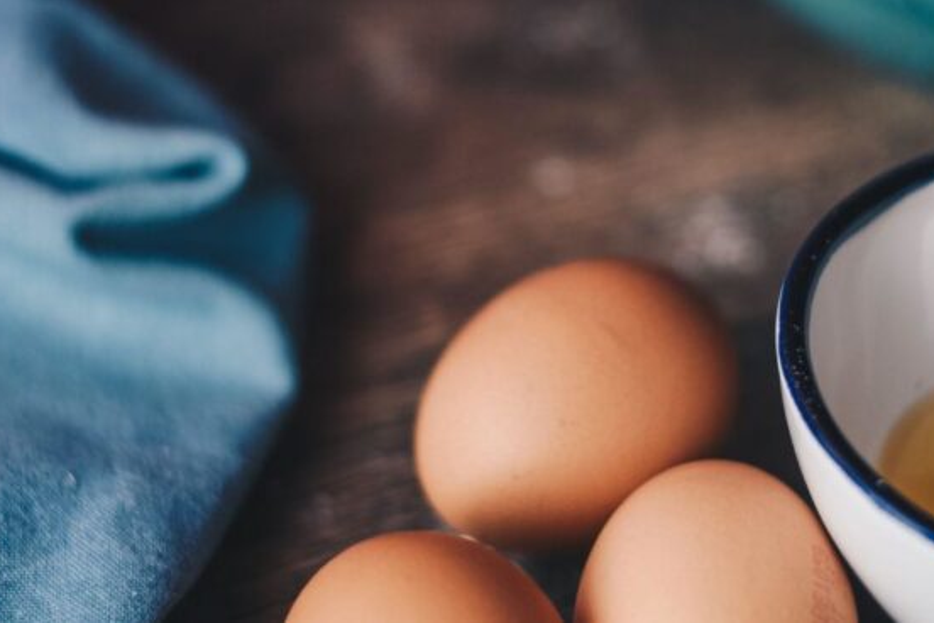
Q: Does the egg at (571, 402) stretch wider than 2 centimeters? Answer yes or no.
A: yes
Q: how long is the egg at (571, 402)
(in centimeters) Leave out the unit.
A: 5.4
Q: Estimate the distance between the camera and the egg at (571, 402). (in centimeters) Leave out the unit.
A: 33.2
